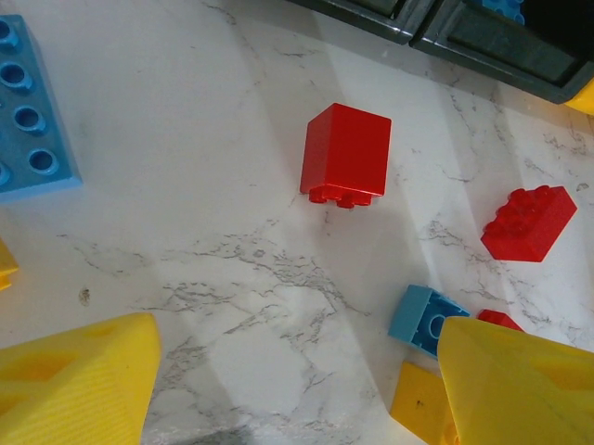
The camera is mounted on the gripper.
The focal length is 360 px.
**Please tell me the depth of the spot at (47, 65) as seen from the camera. Measure in metres. Tell me briefly.**
I'd say 0.15m.

**What depth does the camera see the legos at pixel (345, 153) at? Measure in metres. Tell me briefly.**
0.17m or so.

**What's the z-distance of the spot at (285, 120) from the camera? Measure in metres. Tell me briefly.**
Estimated at 0.19m.

